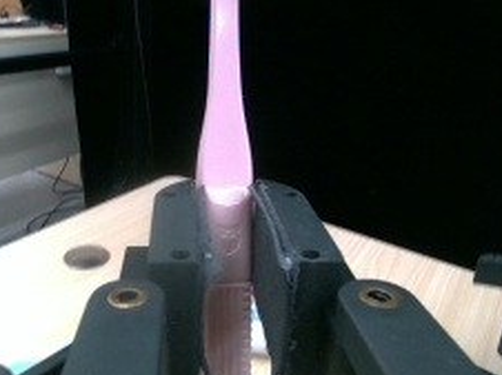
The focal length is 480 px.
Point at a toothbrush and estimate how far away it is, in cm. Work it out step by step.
Location: (223, 160)
Edges: (201, 190), (249, 190)
Span in the image = 249 - 201 = 48 px
Real span ≈ 1.0 cm
Distance = focal length · real span / span in the image = 480 · 1.0 / 48 = 10.0 cm
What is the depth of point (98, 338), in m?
0.061
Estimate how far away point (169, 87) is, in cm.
157.0
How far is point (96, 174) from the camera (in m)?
1.525
